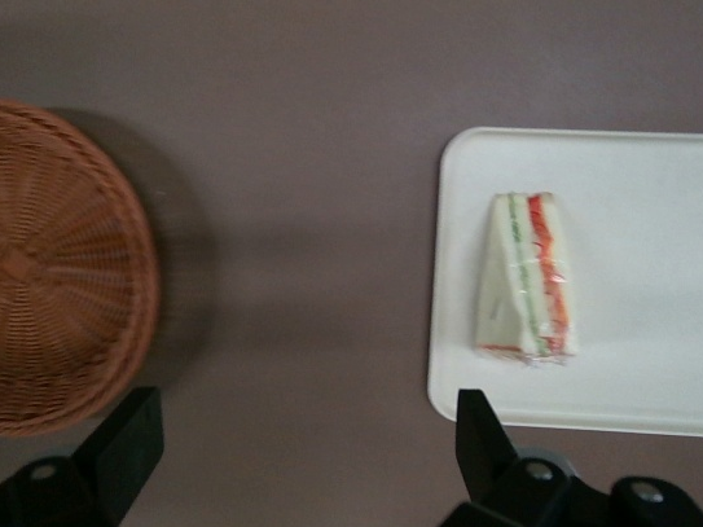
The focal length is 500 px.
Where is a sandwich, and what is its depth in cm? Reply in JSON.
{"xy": [527, 276], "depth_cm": 42.1}
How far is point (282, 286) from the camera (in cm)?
46.0
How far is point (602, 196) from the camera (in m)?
0.427
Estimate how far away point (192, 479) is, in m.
0.493
